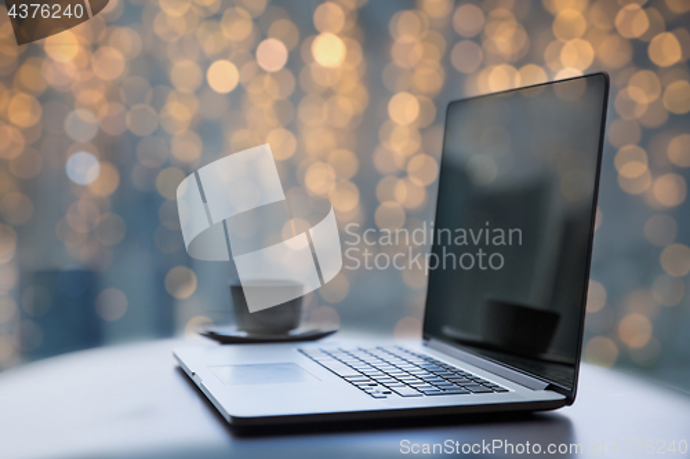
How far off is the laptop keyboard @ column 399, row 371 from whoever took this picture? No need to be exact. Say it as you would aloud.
Seventy-two centimetres

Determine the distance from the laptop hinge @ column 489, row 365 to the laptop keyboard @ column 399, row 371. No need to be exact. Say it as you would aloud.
Nine centimetres

